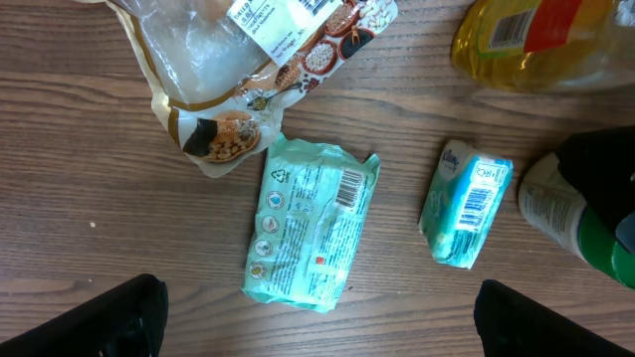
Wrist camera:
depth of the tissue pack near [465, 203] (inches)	7.6
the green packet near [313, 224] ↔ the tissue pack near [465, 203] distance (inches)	3.9
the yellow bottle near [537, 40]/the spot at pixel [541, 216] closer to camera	yellow bottle near [537, 40]
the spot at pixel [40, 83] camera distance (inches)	8.4
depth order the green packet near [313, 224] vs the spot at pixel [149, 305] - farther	green packet near [313, 224]
